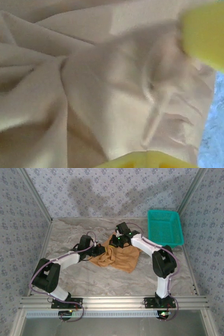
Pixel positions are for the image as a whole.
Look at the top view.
the tan t-shirt seen at (x=50, y=15) camera depth: 18 cm
distance the tan t-shirt seen at (x=50, y=15) to the surface at (x=33, y=92): 6 cm
range to the surface at (x=202, y=153): 35 cm
depth to the surface at (x=67, y=13): 18 cm
distance camera to the surface at (x=140, y=25): 22 cm
